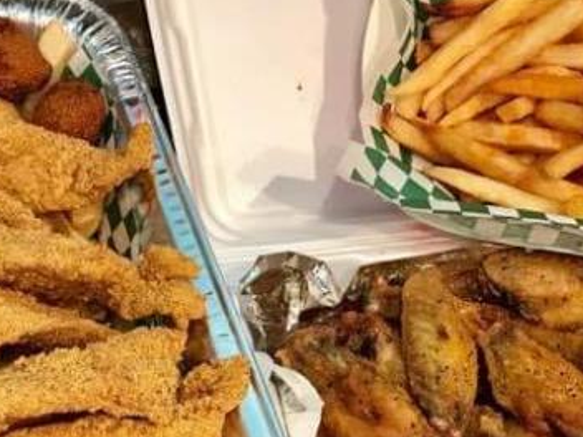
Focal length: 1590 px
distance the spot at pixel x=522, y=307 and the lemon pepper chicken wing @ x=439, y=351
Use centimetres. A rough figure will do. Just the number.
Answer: 6
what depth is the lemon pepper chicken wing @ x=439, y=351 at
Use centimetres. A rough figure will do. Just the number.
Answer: 66
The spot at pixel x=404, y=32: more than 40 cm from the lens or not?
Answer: Yes
